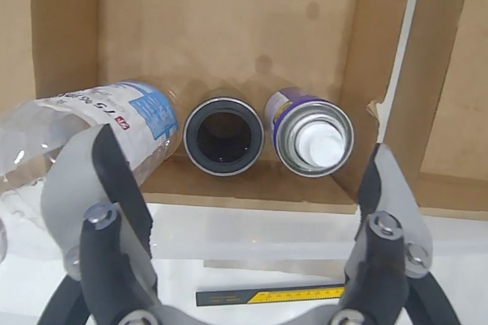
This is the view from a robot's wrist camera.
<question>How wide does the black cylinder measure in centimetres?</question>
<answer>Around 5.0 centimetres.</answer>
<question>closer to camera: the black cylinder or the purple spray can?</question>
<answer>The purple spray can.</answer>
